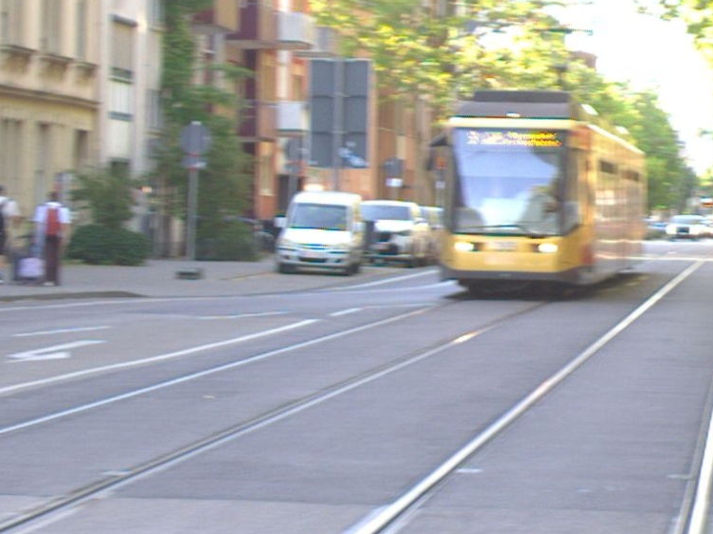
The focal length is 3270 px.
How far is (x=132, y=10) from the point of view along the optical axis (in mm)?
76774

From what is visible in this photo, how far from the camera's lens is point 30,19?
6761cm

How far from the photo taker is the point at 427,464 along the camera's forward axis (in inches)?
765

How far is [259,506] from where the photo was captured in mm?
16479

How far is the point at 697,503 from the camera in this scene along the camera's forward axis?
678 inches

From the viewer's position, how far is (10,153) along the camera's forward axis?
65.6 metres

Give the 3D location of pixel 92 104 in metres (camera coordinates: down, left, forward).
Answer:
(-3.61, 5.86, 73.02)

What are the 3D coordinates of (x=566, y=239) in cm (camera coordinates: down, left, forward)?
(-45, -344, 5342)

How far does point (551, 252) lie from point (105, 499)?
36781 millimetres

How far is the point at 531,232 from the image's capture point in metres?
53.5

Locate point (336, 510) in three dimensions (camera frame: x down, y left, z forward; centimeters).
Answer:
(121, 10, 1634)

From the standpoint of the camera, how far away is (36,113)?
67.6 m

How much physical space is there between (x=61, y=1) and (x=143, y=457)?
51042mm

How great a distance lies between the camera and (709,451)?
68.7 feet
